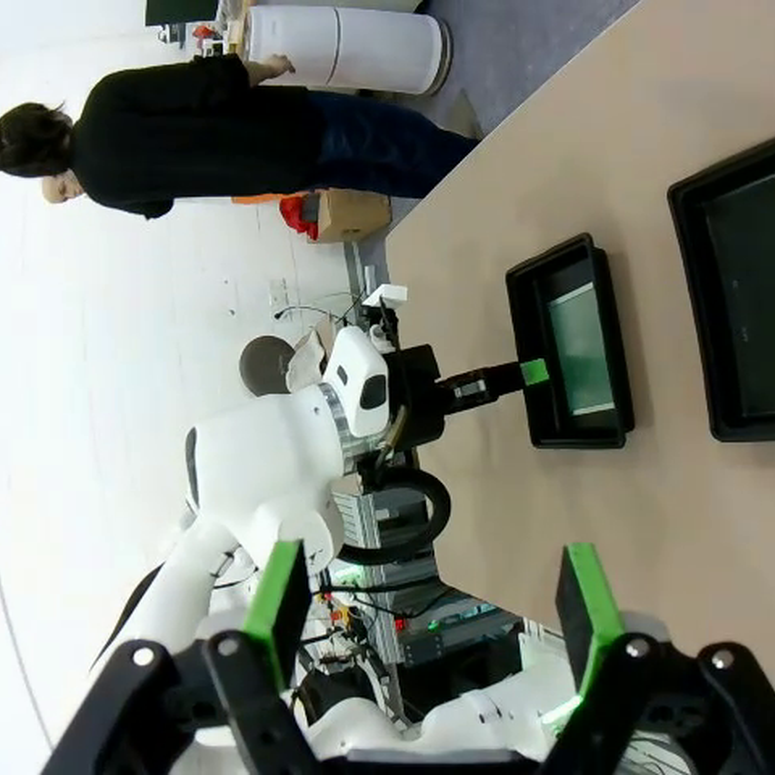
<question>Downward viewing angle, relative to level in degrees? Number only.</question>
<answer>21</answer>
